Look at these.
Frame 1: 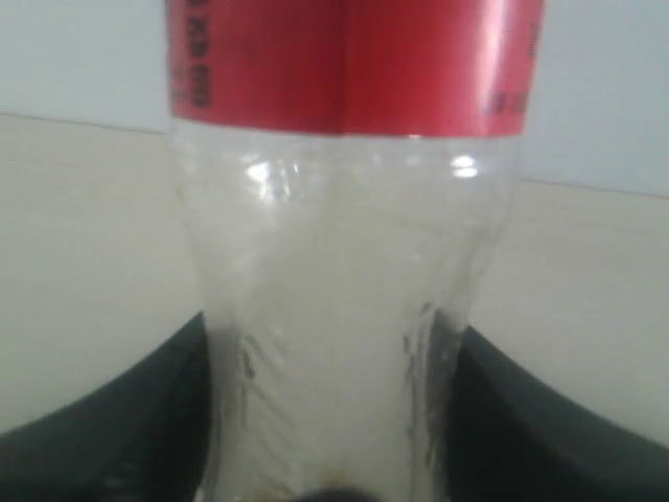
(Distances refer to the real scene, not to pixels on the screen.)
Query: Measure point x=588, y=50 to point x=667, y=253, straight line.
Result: 21.5 cm
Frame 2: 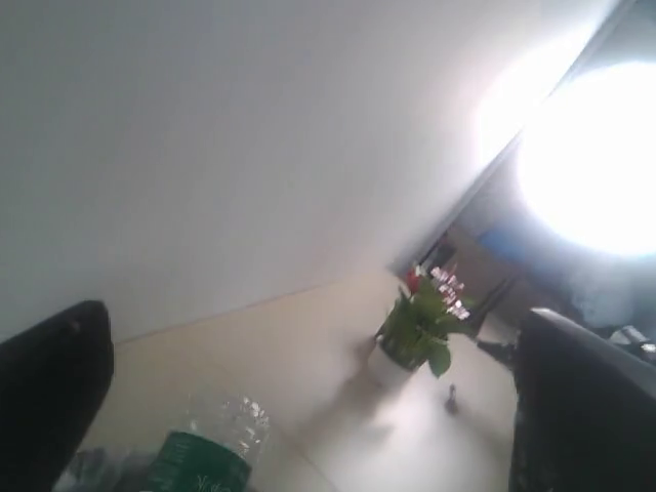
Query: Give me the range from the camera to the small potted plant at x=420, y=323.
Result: 117.5 cm
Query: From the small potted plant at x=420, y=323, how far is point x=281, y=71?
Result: 73.1 cm
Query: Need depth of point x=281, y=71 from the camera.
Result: 65.4 cm
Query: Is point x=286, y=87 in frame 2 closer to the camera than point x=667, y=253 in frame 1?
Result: No
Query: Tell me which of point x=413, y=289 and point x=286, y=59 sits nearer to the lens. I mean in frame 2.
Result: Point x=286, y=59
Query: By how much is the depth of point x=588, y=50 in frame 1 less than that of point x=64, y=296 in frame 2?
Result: 18.5 cm
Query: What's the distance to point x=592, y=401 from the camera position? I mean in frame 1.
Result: 39.3 cm
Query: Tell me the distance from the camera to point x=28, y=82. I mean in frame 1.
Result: 49.0 cm
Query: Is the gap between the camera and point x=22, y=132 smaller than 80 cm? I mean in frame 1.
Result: Yes
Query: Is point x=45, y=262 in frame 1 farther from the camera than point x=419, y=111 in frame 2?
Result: No
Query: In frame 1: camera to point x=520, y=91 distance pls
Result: 47.6 cm
